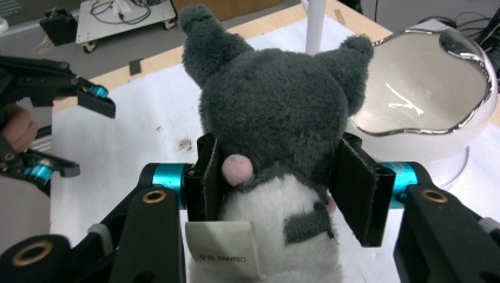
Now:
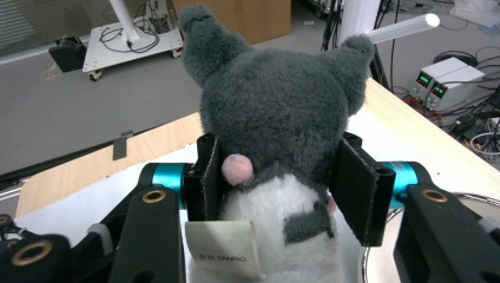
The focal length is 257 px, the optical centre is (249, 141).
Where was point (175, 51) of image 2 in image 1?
[167, 22]
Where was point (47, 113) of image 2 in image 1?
hidden
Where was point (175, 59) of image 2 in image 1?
[167, 31]
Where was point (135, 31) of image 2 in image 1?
[126, 3]
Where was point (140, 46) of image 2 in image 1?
[132, 18]
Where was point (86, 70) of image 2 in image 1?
[79, 41]
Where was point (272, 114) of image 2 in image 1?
moved
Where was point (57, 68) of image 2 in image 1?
[48, 42]
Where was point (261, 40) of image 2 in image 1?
[251, 11]
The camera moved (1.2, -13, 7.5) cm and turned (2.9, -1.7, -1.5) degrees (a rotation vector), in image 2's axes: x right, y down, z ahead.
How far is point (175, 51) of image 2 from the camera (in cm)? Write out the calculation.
Same point in image 1: (167, 22)
Lens distortion: small
Corrected for the turn = (167, 22) rotated by (-2.9, 1.7, 1.5) degrees = (180, 36)
Shift in y = 36 − 51 = -15 px
Pixels from centre = 36 − 141 = -105 px
Depth = (focal length × move down − pixels from centre × move ahead) / shift = (257 × (-13) − (-105) × 7.5) / (-15) = (-3341 − (-787.5)) / (-15) = -2553.5 / (-15) = 170.2 cm
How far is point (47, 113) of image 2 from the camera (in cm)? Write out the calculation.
Same point in image 1: hidden, so can't triangulate
Estimated depth ≈ 148.7 cm
